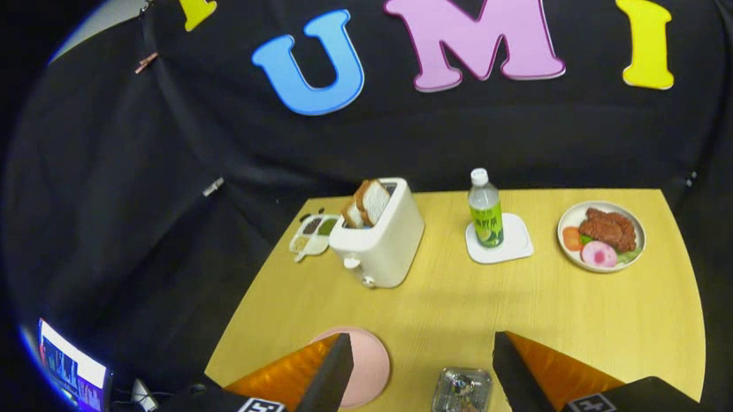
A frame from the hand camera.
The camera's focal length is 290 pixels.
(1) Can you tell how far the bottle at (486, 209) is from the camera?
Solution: about 49.1 cm
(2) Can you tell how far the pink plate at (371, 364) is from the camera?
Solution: about 47.2 cm
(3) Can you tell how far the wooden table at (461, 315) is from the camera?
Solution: about 48.2 cm
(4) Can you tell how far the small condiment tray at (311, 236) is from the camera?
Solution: about 87.4 cm
